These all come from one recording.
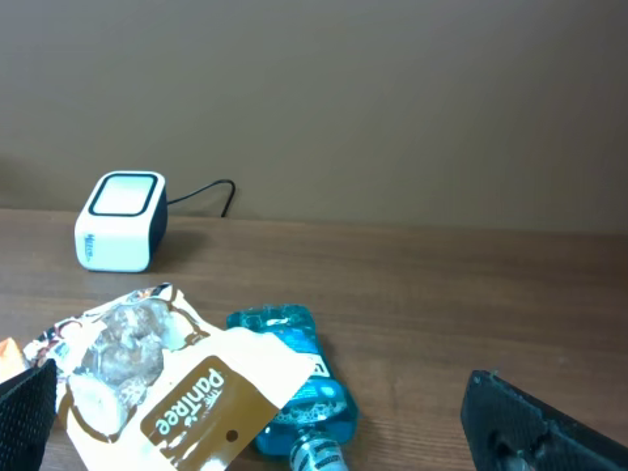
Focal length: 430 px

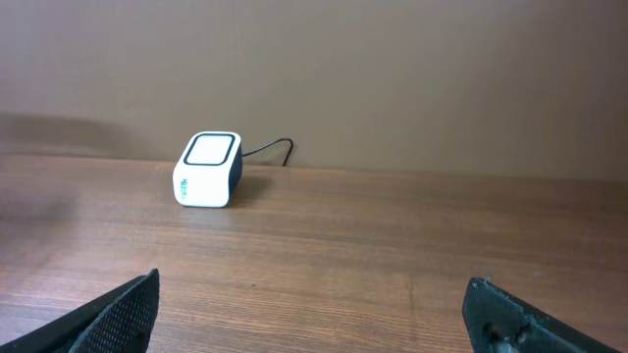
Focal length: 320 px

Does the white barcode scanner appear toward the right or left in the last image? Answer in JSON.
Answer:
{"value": "left"}
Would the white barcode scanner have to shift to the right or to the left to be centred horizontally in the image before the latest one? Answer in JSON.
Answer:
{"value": "right"}
